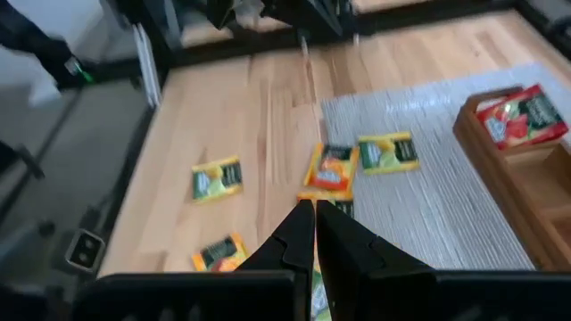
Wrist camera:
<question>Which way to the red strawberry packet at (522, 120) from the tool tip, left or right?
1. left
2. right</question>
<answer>2. right</answer>
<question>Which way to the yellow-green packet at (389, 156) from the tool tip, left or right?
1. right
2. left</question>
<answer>1. right</answer>
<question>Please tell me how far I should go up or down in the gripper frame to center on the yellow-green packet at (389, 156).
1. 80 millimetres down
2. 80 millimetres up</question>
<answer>1. 80 millimetres down</answer>
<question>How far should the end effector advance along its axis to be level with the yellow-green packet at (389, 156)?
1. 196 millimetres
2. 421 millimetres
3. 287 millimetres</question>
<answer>3. 287 millimetres</answer>
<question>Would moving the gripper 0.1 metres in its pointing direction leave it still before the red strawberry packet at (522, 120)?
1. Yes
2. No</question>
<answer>1. Yes</answer>
